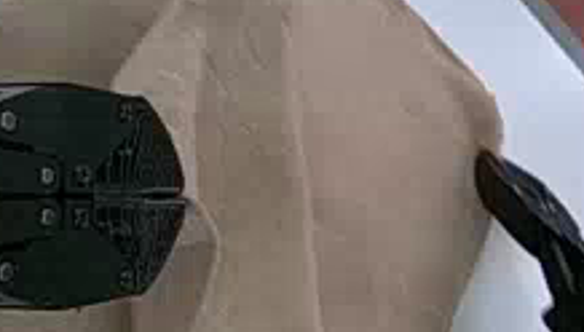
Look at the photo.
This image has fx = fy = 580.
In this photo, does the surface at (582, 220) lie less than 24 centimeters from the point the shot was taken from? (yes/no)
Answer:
No.
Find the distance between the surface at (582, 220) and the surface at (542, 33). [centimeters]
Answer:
Approximately 20.0 centimeters.
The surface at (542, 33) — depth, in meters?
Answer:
Approximately 0.581 meters.
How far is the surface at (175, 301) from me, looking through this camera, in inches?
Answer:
Approximately 11.3 inches.
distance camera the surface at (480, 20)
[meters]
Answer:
Approximately 0.515 meters.
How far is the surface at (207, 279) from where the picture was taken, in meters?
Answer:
Approximately 0.301 meters.
